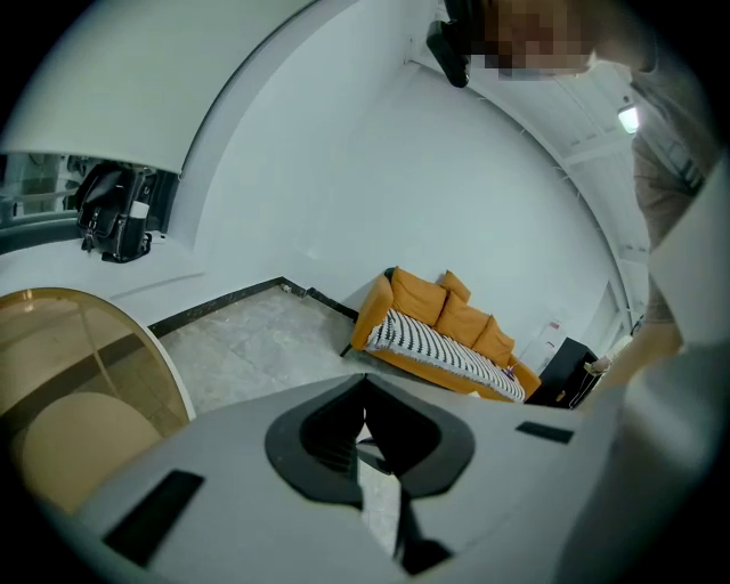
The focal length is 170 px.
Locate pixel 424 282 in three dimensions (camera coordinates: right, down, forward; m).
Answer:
(0.514, -0.092, 1.416)

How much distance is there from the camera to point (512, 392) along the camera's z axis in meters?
1.085

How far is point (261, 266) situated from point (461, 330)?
170.3cm

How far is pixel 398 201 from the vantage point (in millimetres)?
1354

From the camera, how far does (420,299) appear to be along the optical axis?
134.7cm

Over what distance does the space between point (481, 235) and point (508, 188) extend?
23.24 inches

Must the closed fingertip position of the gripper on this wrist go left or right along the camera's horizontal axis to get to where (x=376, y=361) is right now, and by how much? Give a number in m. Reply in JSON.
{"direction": "right", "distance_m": 0.090}

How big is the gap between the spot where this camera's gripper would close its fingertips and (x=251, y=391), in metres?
0.773

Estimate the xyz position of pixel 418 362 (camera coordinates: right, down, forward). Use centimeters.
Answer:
(33.4, 43.0, 100.7)

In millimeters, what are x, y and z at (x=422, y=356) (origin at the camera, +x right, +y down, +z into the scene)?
(353, 384, 982)

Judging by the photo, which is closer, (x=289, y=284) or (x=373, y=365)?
(x=373, y=365)

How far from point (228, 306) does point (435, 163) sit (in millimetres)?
1948

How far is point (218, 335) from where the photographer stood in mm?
722

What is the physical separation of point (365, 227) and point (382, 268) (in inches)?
15.42

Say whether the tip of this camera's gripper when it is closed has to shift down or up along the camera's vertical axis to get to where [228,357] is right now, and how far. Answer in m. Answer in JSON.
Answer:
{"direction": "down", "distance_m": 0.250}

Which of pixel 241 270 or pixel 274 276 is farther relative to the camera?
pixel 274 276

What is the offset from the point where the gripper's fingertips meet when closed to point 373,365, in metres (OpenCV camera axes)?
(0.059, 0.475, 1.089)

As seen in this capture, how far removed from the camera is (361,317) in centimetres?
112.8

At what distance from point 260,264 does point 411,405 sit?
1293 mm

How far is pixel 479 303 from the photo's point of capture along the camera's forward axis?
1.575 meters

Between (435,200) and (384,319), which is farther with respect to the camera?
(435,200)

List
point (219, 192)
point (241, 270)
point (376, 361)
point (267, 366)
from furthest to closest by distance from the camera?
point (376, 361) → point (241, 270) → point (267, 366) → point (219, 192)

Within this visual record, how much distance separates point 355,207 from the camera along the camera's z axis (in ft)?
4.543

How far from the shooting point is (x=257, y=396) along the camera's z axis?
0.591 metres

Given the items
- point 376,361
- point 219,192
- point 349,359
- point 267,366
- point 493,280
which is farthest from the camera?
point 493,280

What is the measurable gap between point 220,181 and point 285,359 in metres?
0.888

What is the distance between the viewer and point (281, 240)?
3.884ft
